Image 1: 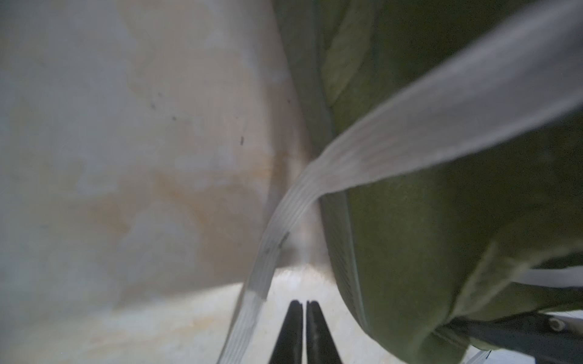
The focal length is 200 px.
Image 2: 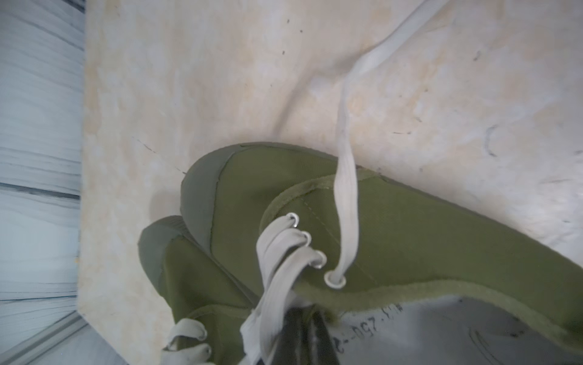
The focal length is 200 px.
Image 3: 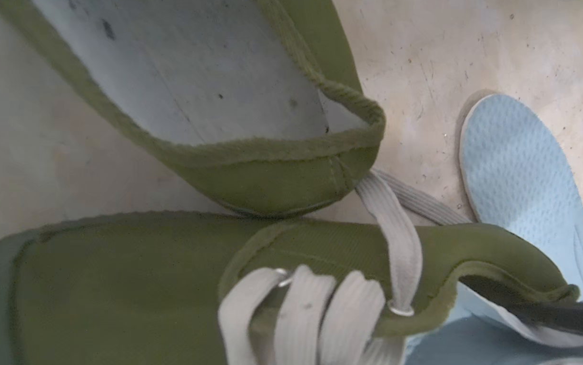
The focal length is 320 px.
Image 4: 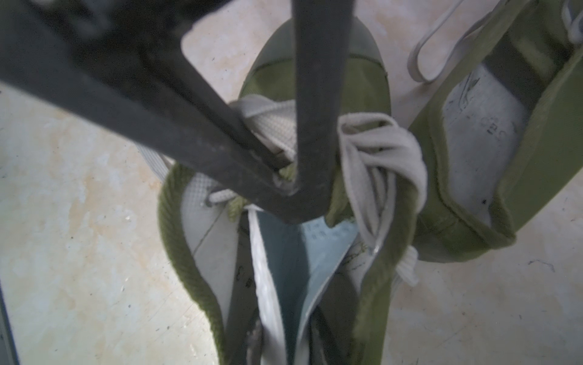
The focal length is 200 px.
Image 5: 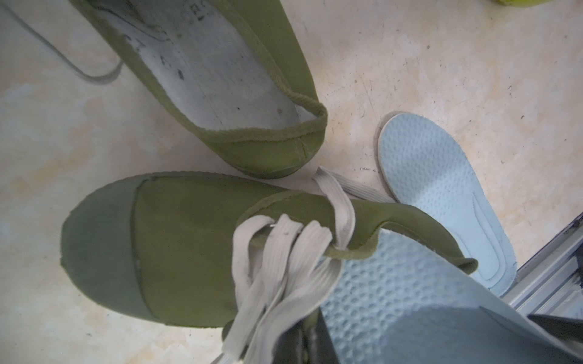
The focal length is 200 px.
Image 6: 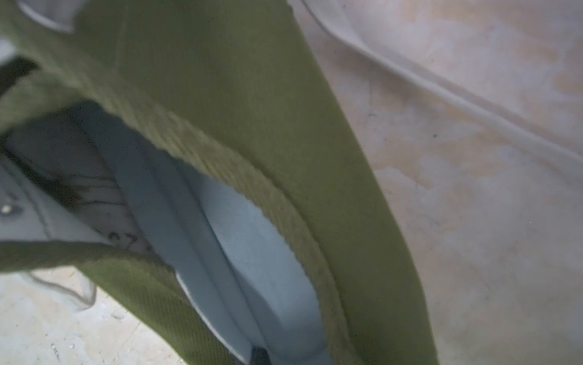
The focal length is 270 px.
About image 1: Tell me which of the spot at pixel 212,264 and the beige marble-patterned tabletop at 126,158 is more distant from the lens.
spot at pixel 212,264
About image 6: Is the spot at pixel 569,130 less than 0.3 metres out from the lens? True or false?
True.
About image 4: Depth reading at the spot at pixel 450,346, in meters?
0.133
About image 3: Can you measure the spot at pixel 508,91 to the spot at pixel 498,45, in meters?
0.027
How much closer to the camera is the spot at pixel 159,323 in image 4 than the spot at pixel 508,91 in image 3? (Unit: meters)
0.038
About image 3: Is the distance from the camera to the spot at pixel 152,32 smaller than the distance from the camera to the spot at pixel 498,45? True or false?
True.
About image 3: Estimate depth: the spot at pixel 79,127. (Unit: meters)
0.141
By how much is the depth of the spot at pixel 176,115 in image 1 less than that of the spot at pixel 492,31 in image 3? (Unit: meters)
0.120
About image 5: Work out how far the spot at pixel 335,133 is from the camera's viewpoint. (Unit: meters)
0.175
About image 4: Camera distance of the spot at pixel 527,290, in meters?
0.137
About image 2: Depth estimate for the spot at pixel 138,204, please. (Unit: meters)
0.237
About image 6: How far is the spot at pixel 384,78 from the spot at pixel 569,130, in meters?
0.069
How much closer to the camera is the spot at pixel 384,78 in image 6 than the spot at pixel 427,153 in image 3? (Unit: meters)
0.059
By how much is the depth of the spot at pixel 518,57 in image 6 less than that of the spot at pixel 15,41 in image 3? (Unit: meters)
0.021
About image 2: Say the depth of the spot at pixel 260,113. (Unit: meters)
0.156
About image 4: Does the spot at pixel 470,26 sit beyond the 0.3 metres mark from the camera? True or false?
False.
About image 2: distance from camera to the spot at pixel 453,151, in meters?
0.120
